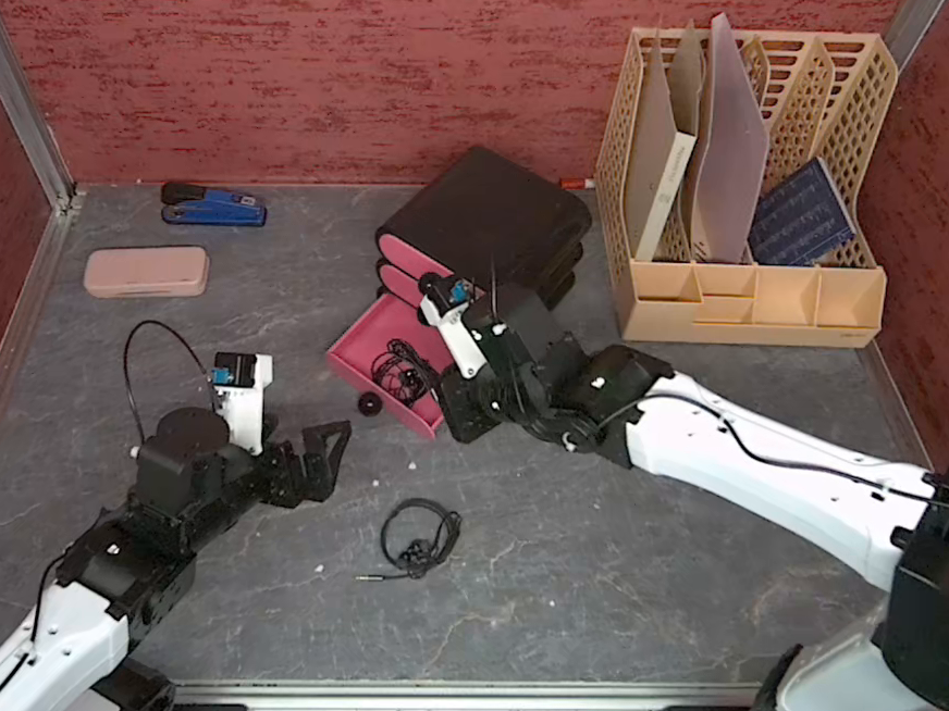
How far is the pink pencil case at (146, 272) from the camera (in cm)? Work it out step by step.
True size ≈ 17.3 cm
Opposite edges: (84, 272), (207, 272)
Size in pixels = 207 - 84 = 123 px
Focal length ≈ 790 px
Depth = focal length · true size / size in pixels = 790 · 17.3 / 123 = 111.1 cm
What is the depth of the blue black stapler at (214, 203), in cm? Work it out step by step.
True size ≈ 15.7 cm
Opposite edges: (162, 203), (265, 203)
Size in pixels = 265 - 162 = 103 px
Depth = focal length · true size / size in pixels = 790 · 15.7 / 103 = 120.4 cm
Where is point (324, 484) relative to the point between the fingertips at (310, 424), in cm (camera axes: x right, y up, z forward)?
2.4, -3.6, -9.2
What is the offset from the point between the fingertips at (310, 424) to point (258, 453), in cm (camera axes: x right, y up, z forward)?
-3.6, -0.7, -9.7
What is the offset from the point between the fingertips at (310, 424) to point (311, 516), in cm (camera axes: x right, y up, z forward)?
-0.9, -12.4, 8.7
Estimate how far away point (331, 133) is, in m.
1.186
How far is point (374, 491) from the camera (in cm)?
92.4
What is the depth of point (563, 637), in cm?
82.6
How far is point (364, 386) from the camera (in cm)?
97.2
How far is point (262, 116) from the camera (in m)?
1.167
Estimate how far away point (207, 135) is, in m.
1.195
